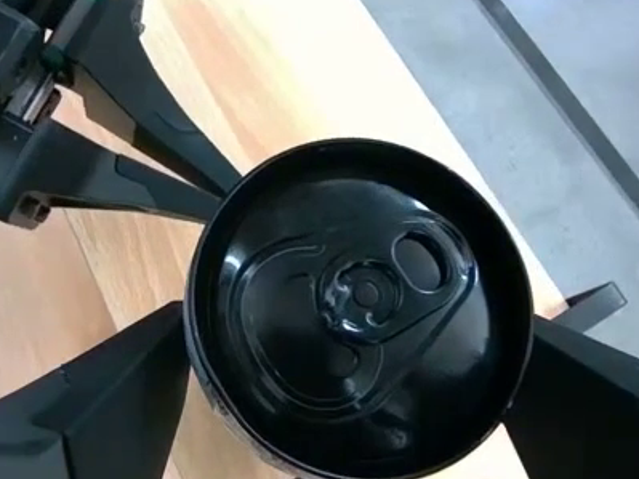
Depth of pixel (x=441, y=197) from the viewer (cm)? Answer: 9.5 centimetres
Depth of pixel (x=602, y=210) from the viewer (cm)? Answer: 150.8 centimetres
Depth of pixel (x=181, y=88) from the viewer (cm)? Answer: 26.5 centimetres
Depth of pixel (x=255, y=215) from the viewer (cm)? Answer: 9.2 centimetres
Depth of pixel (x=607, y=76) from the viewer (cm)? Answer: 168.6 centimetres
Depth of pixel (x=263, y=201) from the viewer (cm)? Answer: 9.3 centimetres
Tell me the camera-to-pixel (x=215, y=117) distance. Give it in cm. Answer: 26.3 centimetres
